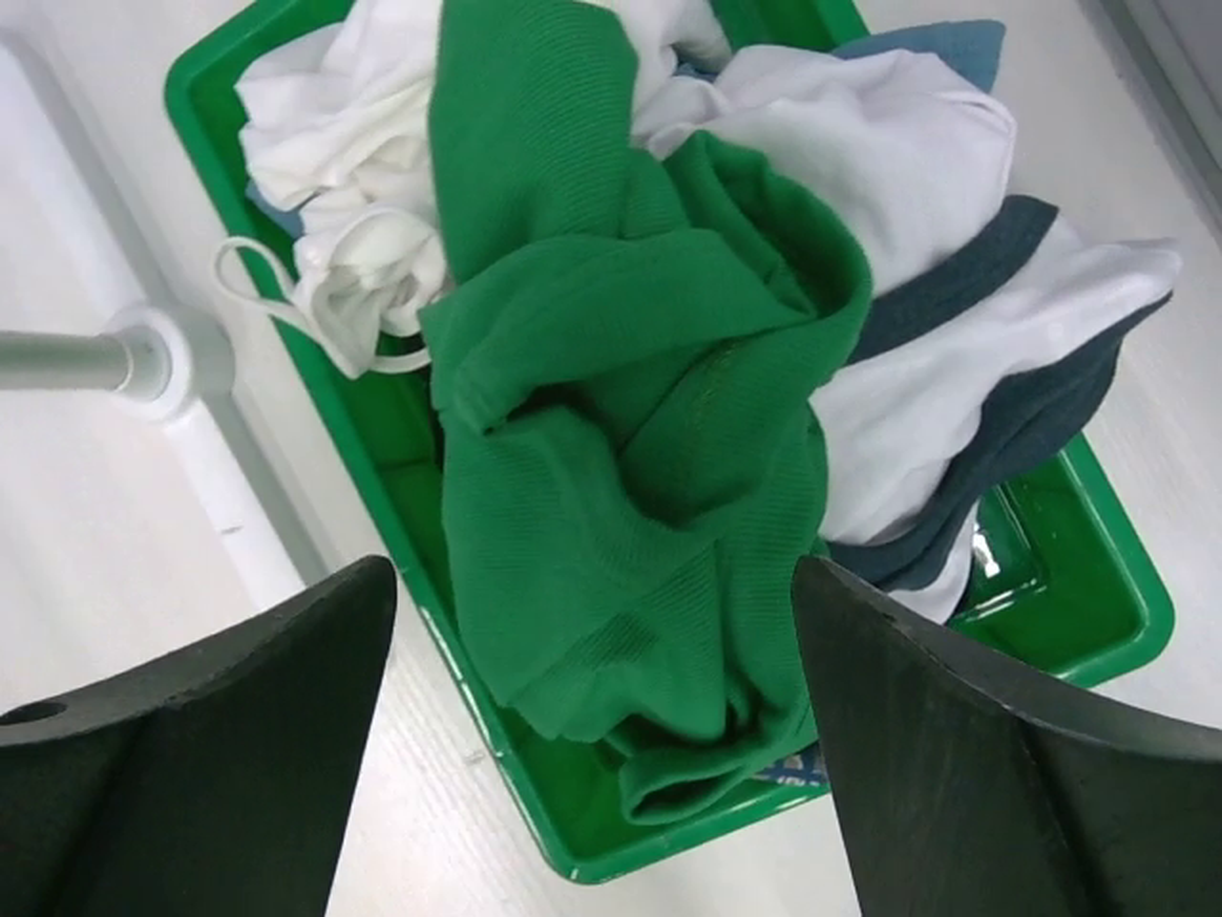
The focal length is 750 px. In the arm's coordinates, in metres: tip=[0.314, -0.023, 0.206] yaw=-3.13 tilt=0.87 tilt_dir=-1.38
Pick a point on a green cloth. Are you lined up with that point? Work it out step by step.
Green cloth: pixel (631, 342)
Where the gripper would land if it went straight down: (607, 555)
Gap right in the picture ≈ 0.005 m
Gap up in the picture ≈ 0.047 m
Picture right, in the arm's axes = (cos(yaw), sin(yaw)) = (cos(-3.13), sin(-3.13)) = (-1.000, -0.012)
Picture up, in the arm's axes = (-sin(yaw), cos(yaw)) = (0.012, -1.000)
Move = gap right * picture right + gap up * picture up = 0.005 * (-1.000, -0.012) + 0.047 * (0.012, -1.000) = (-0.004, -0.047) m
Target = tip + move = (0.314, -0.023) + (-0.004, -0.047) = (0.310, -0.070) m
Distance to move = sqrt((-0.004)^2 + (-0.047)^2) = 0.047 m
Lined up (within 0.02 m)? 0.047 >= 0.02, so no
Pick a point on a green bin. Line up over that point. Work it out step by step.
Green bin: pixel (1066, 587)
Where the gripper would land if it went straight down: (607, 555)
Gap right in the picture ≈ 0.152 m
Gap up in the picture ≈ -0.029 m
Picture right, in the arm's axes = (cos(yaw), sin(yaw)) = (cos(-3.13), sin(-3.13)) = (-1.000, -0.012)
Picture up, in the arm's axes = (-sin(yaw), cos(yaw)) = (0.012, -1.000)
Move = gap right * picture right + gap up * picture up = 0.152 * (-1.000, -0.012) + (-0.029) * (0.012, -1.000) = (-0.152, 0.027) m
Target = tip + move = (0.314, -0.023) + (-0.152, 0.027) = (0.162, 0.004) m
Distance to move = sqrt((-0.152)^2 + 0.027^2) = 0.154 m
Already lined up (within 0.02 m)? 0.154 >= 0.02, so no
